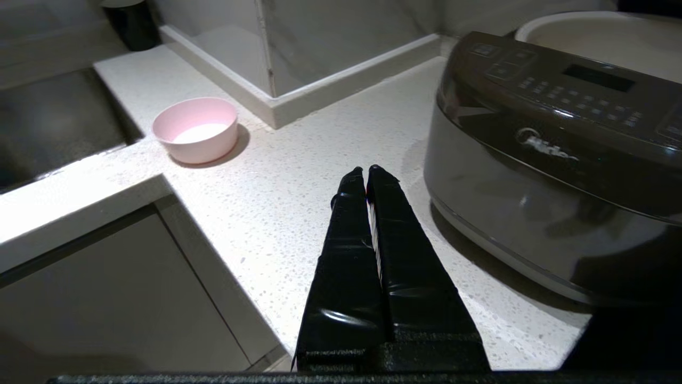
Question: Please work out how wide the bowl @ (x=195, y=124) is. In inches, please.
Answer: Something like 4.7 inches.

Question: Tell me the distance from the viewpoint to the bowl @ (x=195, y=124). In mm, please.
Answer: Roughly 532 millimeters from the viewpoint.

